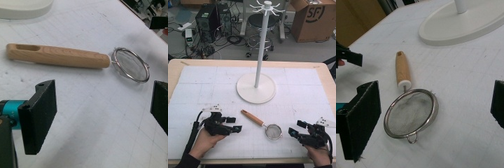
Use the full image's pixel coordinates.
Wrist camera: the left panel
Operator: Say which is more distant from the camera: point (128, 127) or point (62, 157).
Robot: Point (128, 127)
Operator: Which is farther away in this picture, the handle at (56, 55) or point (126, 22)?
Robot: Point (126, 22)
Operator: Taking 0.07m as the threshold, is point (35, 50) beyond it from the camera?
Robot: Yes
